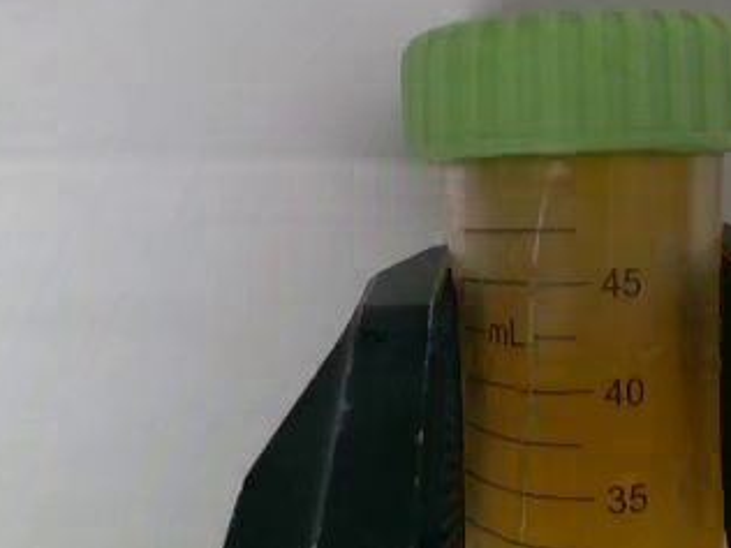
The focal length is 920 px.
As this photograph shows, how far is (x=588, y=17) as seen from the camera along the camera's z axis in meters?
0.074

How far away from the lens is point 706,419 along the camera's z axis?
83mm

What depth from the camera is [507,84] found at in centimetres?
7.7

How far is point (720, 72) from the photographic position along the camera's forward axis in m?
0.076

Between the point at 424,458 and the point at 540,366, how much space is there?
0.019m

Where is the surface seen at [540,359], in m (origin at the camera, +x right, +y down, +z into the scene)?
(0.015, 0.007, 0.081)

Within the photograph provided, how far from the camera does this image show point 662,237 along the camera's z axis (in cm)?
7.9

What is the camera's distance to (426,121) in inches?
3.29

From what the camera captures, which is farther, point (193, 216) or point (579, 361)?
point (193, 216)

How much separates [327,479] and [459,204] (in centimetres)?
3.1

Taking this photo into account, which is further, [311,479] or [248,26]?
[248,26]

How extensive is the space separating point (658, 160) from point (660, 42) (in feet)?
0.034

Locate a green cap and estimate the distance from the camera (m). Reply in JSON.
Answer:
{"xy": [581, 86], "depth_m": 0.075}

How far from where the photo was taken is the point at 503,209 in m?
0.082

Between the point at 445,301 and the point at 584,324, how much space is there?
0.013 metres

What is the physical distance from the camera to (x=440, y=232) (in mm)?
109

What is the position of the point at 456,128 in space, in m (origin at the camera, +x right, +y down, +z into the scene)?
(0.008, -0.013, 0.080)
